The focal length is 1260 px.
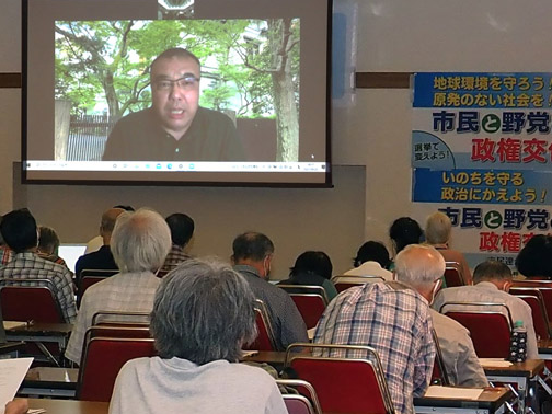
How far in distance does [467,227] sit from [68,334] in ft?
20.4

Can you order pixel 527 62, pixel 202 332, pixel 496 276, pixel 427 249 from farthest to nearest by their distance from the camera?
pixel 527 62, pixel 496 276, pixel 427 249, pixel 202 332

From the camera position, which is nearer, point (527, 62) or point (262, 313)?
point (262, 313)

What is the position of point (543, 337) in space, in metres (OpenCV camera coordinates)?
(1.39, 0.68, 6.60)

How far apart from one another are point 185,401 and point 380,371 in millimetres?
1509

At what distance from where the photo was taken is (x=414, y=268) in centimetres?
510

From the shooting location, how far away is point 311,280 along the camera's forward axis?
7.03m

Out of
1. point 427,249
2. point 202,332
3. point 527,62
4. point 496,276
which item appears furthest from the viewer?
point 527,62

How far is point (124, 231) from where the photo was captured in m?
5.62

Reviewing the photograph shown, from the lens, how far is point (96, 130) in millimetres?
11875

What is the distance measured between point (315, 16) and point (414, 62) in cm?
104

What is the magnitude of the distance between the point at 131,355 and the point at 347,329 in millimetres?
794

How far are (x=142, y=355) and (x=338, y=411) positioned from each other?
81 cm

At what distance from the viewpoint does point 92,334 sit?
15.8 ft

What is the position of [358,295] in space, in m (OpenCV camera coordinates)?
(0.30, 0.32, 4.65)

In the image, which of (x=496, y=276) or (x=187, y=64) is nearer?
(x=496, y=276)

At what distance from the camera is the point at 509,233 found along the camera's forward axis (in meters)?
11.6

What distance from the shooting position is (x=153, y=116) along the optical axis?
11808 millimetres

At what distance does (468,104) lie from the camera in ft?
37.9

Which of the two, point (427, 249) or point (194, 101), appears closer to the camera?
point (427, 249)

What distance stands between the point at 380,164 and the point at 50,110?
3159 mm

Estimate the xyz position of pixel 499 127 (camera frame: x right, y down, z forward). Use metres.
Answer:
(2.03, -0.72, 11.54)

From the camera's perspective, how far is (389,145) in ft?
38.6
